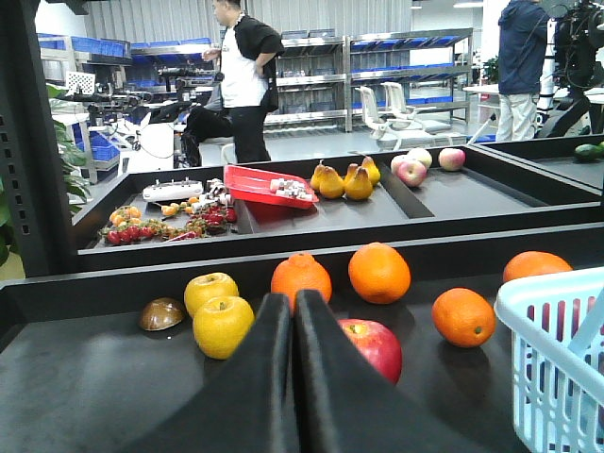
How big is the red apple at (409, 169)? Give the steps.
Actual size ~ 8.3 cm
Edges: (401, 161), (421, 181)
Size in pixels = sqrt((421 - 401)**2 + (181 - 161)**2) = 28 px
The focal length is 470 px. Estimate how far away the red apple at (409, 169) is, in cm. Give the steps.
Distance from the camera = focal length * actual size / size in pixels = 470 * 8.3 / 28 = 139.3 cm
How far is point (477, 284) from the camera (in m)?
0.791
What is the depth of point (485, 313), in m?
0.602
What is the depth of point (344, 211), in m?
1.196
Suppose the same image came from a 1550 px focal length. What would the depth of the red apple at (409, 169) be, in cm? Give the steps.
Distance from the camera = focal length * actual size / size in pixels = 1550 * 8.3 / 28 = 459.5 cm
